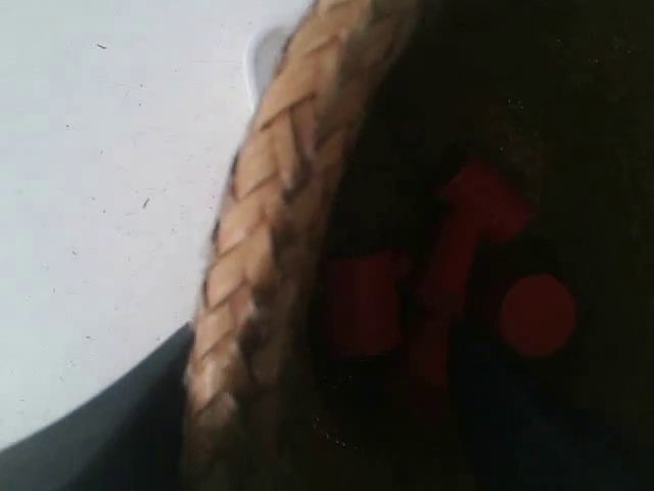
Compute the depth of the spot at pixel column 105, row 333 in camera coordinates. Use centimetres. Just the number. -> 28.8
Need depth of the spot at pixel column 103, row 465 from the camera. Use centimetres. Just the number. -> 6.6
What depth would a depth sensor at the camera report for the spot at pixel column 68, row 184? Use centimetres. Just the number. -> 28.5
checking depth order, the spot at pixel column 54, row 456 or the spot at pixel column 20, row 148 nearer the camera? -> spot at pixel column 54, row 456
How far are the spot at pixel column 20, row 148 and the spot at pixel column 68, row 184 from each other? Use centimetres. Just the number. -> 3.1
